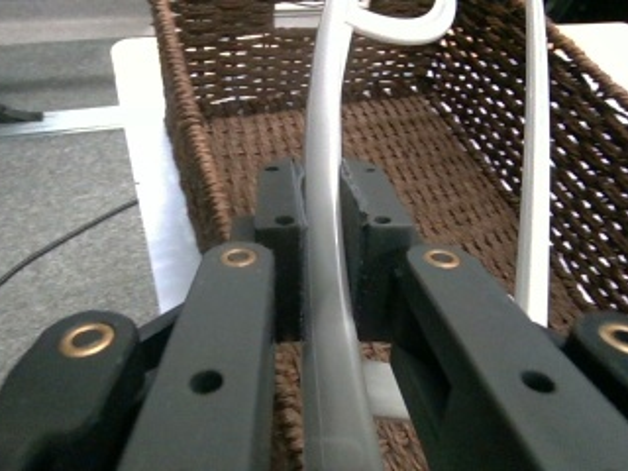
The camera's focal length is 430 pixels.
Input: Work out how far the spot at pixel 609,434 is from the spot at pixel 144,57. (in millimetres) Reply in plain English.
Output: Just about 456mm.
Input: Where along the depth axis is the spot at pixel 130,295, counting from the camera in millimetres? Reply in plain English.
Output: Roughly 960mm.
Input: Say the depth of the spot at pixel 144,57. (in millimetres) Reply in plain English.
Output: Depth: 408mm.
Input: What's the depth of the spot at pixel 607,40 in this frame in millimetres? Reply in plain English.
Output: Roughly 631mm from the viewpoint.
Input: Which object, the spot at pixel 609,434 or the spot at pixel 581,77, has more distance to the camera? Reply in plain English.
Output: It's the spot at pixel 581,77.
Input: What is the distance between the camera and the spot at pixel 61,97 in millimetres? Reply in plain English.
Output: 1303mm, roughly.
